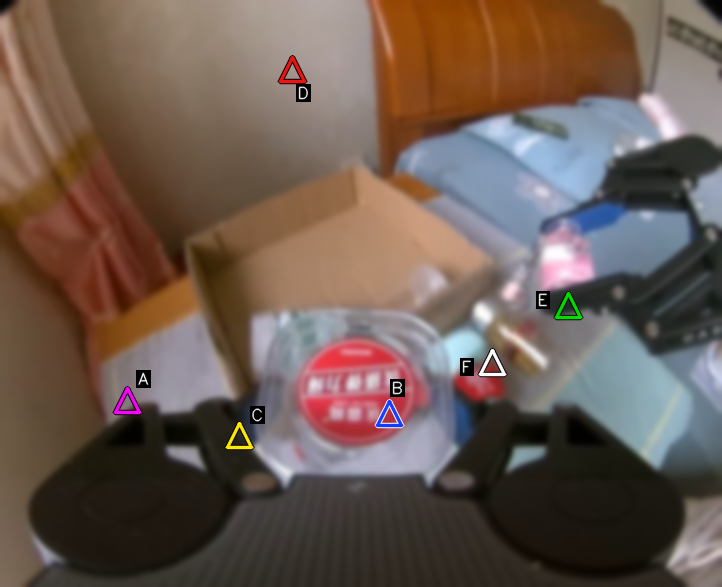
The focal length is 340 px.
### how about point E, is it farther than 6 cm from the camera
yes

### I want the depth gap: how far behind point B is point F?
approximately 19.4 cm

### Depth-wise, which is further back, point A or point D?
point D

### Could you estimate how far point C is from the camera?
approximately 7.9 cm

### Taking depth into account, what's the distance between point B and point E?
approximately 10.8 cm

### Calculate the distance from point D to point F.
approximately 84.9 cm

